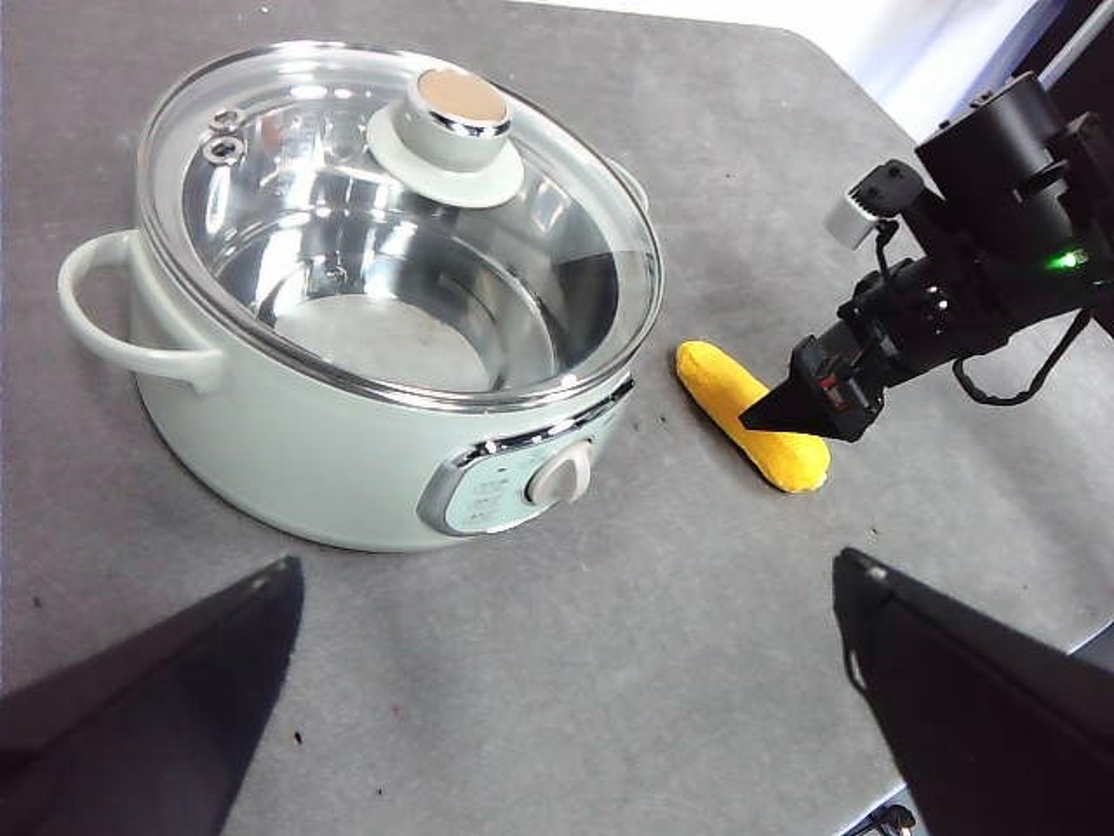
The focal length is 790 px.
Which way, left or right in the camera's view, would the lid move if kicked on the side turned away from the corn?
Answer: right
Does a leftward nudge carry the corn toward the centre or away from the centre of the image?
Answer: toward the centre
If the photo were flipped horizontally, which side would the lid be on, right or left?
Answer: right
